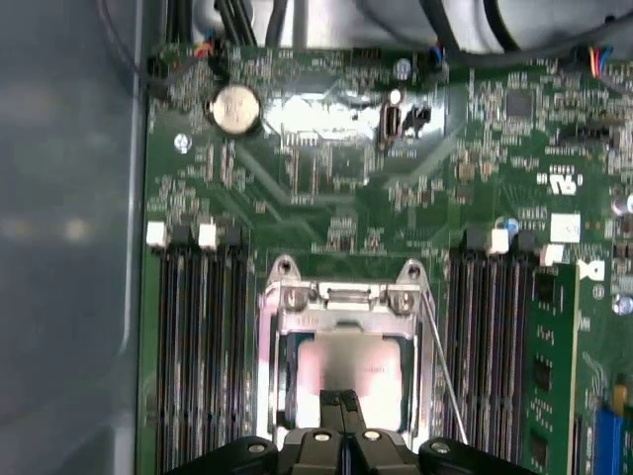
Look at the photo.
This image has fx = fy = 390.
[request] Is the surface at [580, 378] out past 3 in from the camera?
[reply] Yes
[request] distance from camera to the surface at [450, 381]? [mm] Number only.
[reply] 168
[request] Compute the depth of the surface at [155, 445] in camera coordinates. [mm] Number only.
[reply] 169
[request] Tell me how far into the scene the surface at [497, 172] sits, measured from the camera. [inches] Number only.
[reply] 6.7
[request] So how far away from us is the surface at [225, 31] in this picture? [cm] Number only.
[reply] 18.4
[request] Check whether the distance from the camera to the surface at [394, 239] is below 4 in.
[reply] No
